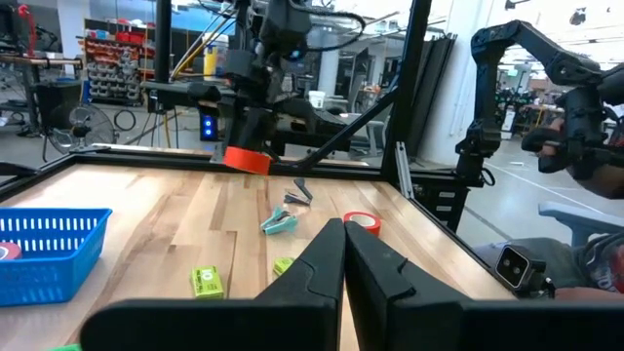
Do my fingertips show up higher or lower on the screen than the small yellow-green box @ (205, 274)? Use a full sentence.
The fingertips are higher in the picture.
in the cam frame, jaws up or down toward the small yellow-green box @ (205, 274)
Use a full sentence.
Per the wrist feed, pointing the jaws at the small yellow-green box @ (205, 274) needs a move down.
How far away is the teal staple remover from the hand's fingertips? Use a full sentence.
The straight-line distance between the gripper tips and the teal staple remover is 0.415 m.
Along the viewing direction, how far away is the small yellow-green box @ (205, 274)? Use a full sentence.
In this image, the depth of the small yellow-green box @ (205, 274) is roughly 0.365 m.
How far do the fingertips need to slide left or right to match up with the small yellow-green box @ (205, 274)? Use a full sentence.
The left-right offset of the small yellow-green box @ (205, 274) with respect to the end effector is 0.138 m to the left.
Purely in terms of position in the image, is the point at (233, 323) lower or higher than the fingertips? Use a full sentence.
The point at (233, 323) is lower in the image.
